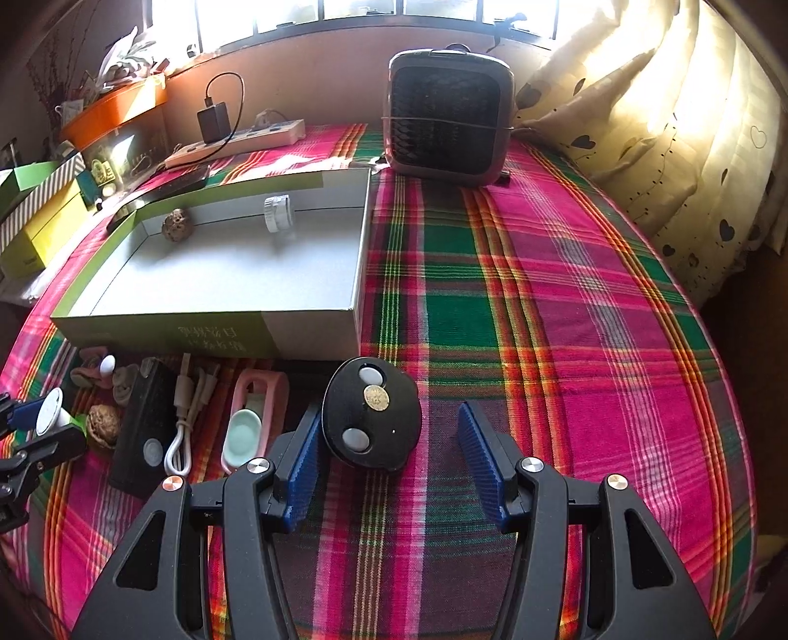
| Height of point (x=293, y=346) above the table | 16 millimeters |
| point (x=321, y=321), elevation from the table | 32 millimeters |
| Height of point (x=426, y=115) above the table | 69 millimeters |
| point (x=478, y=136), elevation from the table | 56 millimeters |
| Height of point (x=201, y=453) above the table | 0 millimeters |
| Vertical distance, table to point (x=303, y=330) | 26 millimeters |
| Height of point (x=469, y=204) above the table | 0 millimeters |
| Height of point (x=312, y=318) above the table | 33 millimeters |
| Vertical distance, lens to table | 121 millimeters |
